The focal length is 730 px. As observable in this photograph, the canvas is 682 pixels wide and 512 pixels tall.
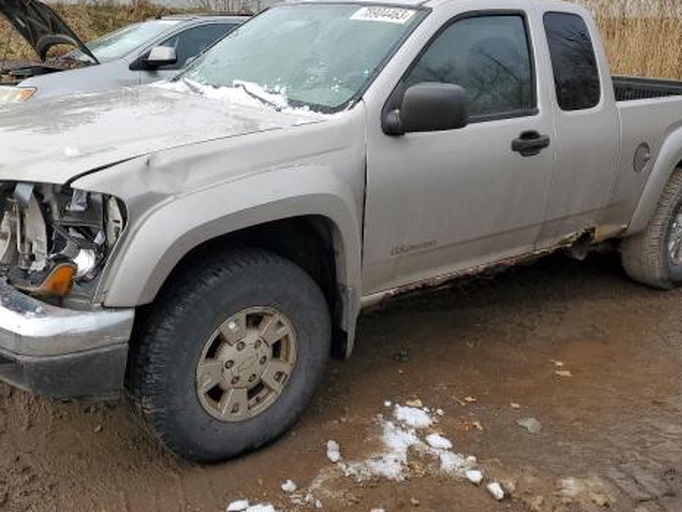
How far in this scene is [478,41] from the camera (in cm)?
368

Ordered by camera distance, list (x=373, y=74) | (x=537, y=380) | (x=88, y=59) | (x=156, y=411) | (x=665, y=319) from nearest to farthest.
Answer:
1. (x=156, y=411)
2. (x=373, y=74)
3. (x=537, y=380)
4. (x=665, y=319)
5. (x=88, y=59)

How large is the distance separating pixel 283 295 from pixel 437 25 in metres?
1.53

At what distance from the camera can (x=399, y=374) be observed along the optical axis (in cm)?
379

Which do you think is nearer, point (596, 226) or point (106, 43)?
point (596, 226)

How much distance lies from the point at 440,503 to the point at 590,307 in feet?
7.91

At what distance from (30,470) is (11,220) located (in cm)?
102

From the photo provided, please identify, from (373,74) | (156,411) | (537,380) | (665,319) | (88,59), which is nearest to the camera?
(156,411)

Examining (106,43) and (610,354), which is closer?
(610,354)

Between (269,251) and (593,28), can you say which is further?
(593,28)

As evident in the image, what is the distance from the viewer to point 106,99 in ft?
11.9

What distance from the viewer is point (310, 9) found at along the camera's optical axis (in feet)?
13.0

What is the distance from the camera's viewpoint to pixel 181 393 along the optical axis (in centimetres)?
272

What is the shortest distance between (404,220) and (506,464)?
1.12 meters

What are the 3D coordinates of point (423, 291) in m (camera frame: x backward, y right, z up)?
(-3.63, 0.41, -0.17)

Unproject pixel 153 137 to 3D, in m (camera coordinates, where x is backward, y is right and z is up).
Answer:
(-2.81, -0.73, 0.46)

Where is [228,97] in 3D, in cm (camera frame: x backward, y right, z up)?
(-351, -55, 77)

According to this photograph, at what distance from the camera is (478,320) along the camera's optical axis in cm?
450

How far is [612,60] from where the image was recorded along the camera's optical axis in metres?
13.2

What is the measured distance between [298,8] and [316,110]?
1196 millimetres

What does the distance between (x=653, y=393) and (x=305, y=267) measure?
1.92 m

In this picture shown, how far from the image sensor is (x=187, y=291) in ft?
8.81

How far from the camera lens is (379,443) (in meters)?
3.18
